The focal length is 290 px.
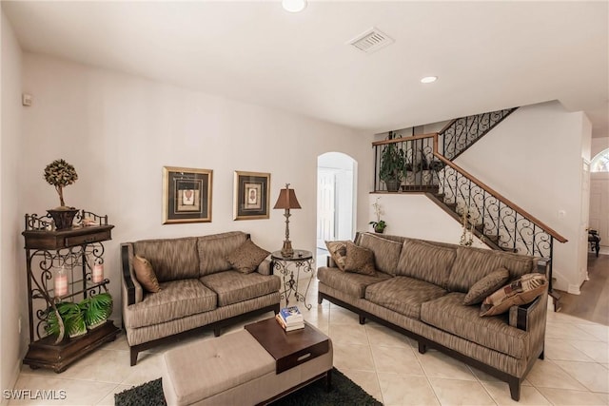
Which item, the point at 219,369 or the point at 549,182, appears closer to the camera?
the point at 219,369

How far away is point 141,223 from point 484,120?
20.6 ft

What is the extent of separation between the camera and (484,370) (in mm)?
2281

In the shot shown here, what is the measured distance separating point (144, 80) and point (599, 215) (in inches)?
415

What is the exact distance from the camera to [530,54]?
261 cm

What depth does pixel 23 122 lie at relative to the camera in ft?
8.79

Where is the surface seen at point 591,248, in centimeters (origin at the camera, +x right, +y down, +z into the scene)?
(713, 113, 729)

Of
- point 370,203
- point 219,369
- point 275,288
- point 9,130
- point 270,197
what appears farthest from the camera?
point 370,203

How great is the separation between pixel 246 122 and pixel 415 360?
138 inches

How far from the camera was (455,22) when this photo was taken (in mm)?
2154

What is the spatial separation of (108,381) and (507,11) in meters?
3.99

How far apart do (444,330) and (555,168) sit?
3.81m

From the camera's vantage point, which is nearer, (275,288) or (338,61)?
(338,61)

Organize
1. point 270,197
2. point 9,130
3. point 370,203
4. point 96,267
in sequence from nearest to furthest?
1. point 9,130
2. point 96,267
3. point 270,197
4. point 370,203

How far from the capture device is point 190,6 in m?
2.01

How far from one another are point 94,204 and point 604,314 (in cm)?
617

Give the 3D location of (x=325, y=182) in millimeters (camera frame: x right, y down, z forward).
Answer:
(546, -534, 7484)

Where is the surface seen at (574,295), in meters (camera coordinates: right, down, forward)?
(4.02, 1.38, 4.38)

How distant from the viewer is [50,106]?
2.82 m

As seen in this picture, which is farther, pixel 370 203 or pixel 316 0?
pixel 370 203

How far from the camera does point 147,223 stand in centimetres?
340

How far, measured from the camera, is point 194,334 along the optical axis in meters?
2.88

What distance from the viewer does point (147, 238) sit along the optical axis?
341cm
